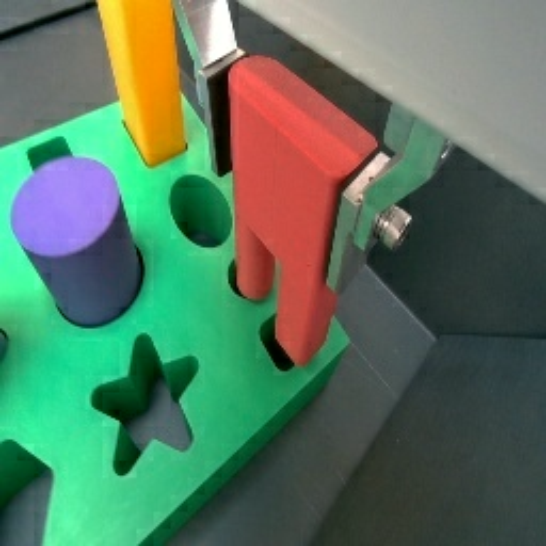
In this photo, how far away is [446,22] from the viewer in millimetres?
60

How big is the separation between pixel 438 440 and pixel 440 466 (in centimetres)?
1.4

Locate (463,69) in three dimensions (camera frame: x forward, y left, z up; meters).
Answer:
(0.062, -0.037, 0.029)

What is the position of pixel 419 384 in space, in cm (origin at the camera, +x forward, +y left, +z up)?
(23.8, -11.0, -6.0)

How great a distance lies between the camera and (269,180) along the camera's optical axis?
0.431 feet

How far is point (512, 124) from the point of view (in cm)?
6.0

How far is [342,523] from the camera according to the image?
19.2 centimetres

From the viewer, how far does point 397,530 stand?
0.566 ft

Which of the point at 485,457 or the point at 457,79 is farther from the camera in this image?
the point at 485,457

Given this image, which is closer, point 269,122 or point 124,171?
point 269,122

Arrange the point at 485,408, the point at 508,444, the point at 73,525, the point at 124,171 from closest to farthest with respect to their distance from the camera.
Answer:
the point at 73,525
the point at 508,444
the point at 485,408
the point at 124,171

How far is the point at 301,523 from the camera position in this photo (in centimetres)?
20.1

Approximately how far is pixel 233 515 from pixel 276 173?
0.158m

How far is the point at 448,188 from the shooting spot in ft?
0.751

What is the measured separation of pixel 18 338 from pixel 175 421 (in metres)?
0.098

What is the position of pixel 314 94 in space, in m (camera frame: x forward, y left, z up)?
(0.123, -0.018, 0.049)

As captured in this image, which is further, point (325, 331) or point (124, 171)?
point (124, 171)

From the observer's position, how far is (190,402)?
0.177m

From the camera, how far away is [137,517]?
0.153 m

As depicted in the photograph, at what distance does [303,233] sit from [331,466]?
0.465ft

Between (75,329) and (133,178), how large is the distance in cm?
9.3

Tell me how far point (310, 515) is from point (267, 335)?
86 millimetres

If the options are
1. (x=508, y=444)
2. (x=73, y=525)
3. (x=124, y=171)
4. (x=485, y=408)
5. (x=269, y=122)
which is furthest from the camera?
(x=124, y=171)
